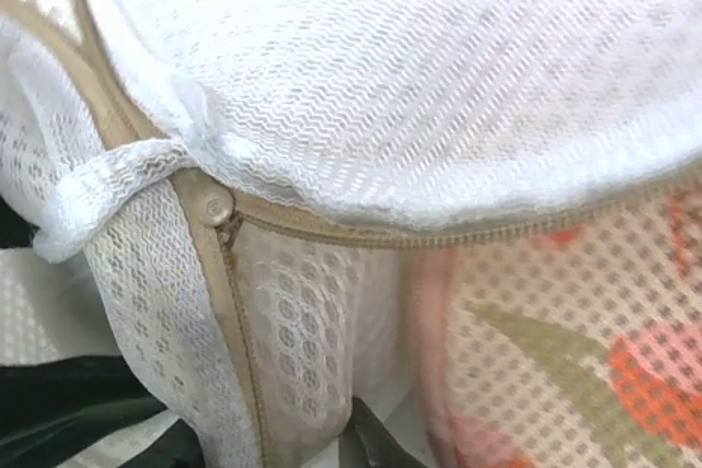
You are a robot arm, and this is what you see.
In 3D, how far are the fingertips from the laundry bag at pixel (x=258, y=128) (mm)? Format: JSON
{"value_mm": 68}
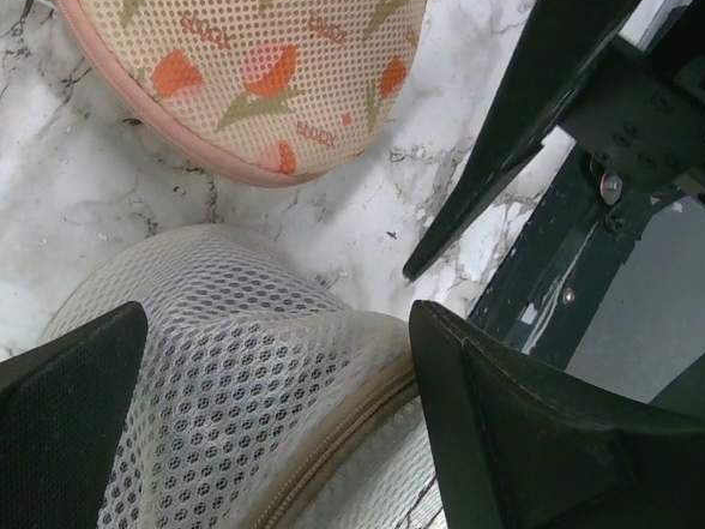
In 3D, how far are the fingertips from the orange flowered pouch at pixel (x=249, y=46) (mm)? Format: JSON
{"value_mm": 122}
